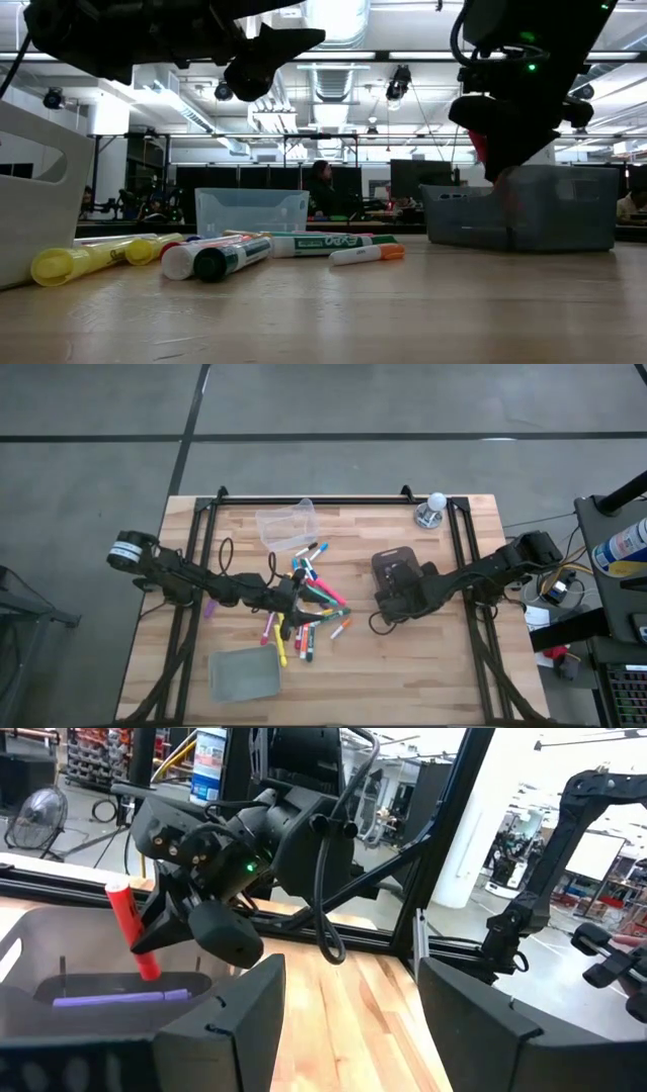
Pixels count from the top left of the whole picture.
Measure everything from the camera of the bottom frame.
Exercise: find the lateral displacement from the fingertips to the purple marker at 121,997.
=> Left 0.201 m.
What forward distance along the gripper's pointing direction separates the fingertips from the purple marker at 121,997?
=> About 0.160 m.
